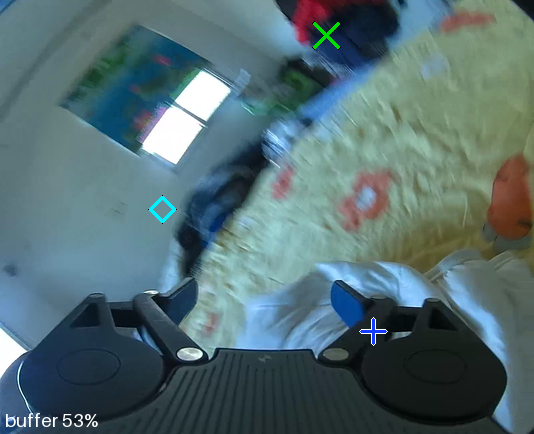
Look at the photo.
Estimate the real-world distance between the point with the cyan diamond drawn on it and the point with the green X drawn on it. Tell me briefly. ~196.1 centimeters
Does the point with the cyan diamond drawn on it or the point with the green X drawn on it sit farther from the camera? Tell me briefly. That would be the point with the cyan diamond drawn on it.
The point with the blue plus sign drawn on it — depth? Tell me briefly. Close to 6.6 centimeters.
